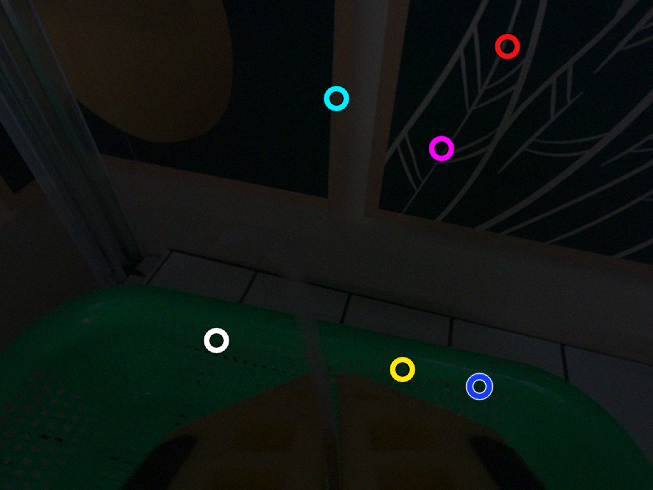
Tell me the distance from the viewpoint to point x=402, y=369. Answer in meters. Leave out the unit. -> 0.254
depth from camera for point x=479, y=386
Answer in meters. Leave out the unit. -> 0.247
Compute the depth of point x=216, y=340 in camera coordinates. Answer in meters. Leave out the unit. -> 0.277
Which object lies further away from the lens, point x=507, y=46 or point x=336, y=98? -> point x=336, y=98
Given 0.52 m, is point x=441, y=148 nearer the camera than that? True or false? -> True
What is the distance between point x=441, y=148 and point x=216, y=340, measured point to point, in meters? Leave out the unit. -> 0.201
